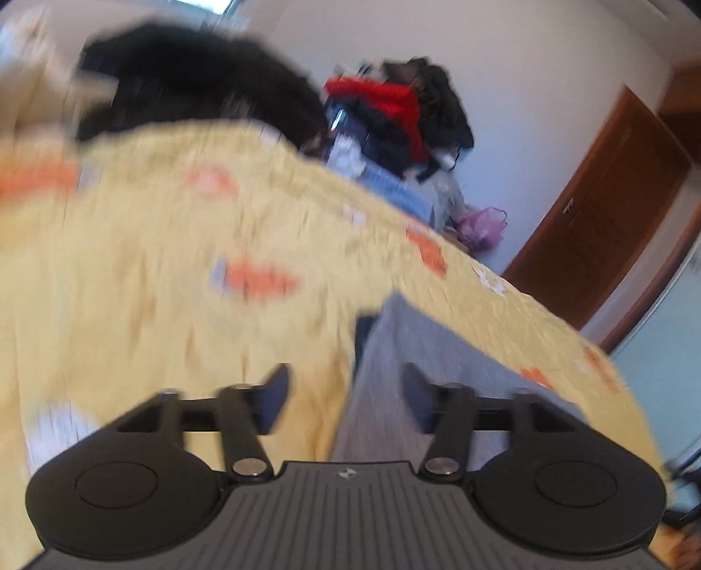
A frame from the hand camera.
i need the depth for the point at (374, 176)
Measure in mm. 915 mm.
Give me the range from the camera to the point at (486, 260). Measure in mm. 2323 mm.
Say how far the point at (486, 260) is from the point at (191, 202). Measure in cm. 234.0 cm.
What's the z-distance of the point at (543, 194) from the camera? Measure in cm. 202.3 cm.
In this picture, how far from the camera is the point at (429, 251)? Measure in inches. 24.1 in.
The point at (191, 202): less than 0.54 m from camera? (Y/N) Y.
